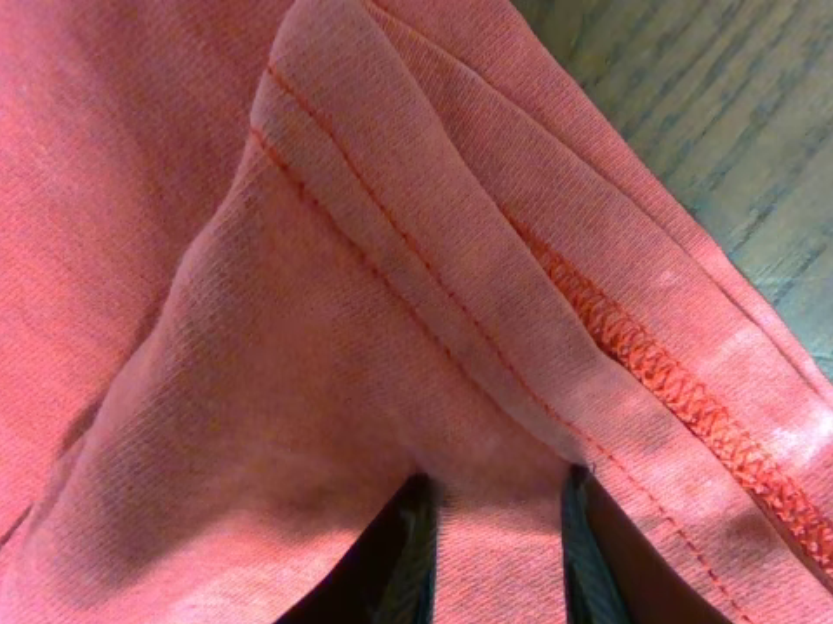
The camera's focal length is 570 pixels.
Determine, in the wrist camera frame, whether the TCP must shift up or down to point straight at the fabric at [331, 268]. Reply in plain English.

Up in the wrist-cam view.

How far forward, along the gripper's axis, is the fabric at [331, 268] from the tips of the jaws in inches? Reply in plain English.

I'd say 0.4 inches.

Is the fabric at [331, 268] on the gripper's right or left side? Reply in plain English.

Left, that's it.

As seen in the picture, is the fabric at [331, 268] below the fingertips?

No.

